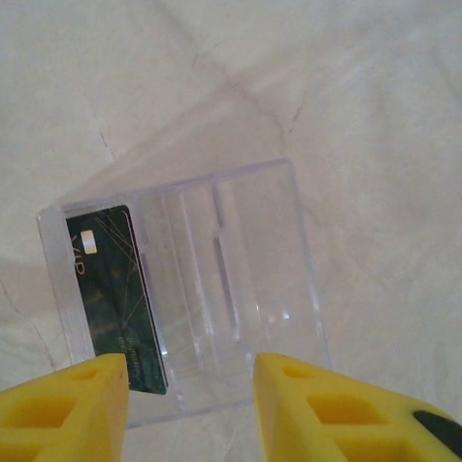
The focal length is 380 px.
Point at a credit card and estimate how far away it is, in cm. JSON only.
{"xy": [108, 267], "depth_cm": 17.1}
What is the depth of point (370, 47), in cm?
23.5
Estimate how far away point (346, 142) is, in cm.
23.4
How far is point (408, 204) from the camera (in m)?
0.24
